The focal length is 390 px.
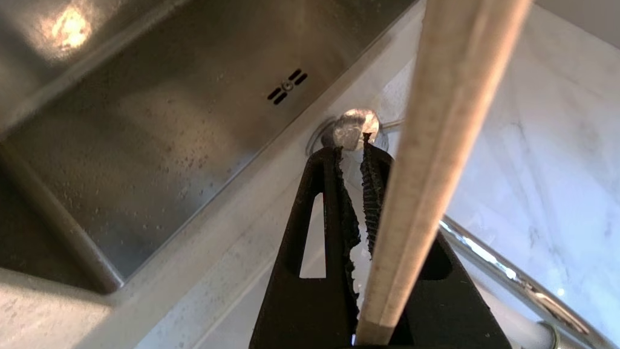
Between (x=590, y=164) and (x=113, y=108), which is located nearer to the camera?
(x=113, y=108)

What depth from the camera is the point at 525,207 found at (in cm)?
45.5

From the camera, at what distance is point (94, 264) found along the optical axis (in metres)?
0.325

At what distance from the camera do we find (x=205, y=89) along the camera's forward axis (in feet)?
1.308

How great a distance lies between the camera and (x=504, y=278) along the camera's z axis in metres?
0.357

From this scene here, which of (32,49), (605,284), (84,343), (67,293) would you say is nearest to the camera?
(67,293)

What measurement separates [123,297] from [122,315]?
0.016 m

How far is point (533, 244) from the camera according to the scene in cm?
43.7

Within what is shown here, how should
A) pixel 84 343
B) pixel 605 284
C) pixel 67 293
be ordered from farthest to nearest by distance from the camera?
1. pixel 605 284
2. pixel 84 343
3. pixel 67 293

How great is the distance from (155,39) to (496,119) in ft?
1.396

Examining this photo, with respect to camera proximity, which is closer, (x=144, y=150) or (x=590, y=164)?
(x=144, y=150)

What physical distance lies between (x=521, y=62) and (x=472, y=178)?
0.203 m

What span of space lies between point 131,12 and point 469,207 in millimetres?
427

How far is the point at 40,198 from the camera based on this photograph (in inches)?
13.50

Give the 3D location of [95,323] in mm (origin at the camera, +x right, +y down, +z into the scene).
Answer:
(-161, 112, 292)

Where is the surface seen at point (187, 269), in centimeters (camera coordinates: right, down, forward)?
(-11.5, 8.9, 36.6)

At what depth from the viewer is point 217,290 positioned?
406 millimetres

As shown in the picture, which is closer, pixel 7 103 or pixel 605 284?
pixel 7 103

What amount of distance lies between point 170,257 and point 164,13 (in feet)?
0.880

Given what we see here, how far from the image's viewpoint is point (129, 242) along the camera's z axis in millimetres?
337

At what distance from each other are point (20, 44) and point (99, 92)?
75mm

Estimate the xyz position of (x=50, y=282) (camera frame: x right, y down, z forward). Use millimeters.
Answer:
(-165, 69, 248)

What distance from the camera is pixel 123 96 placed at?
392 millimetres
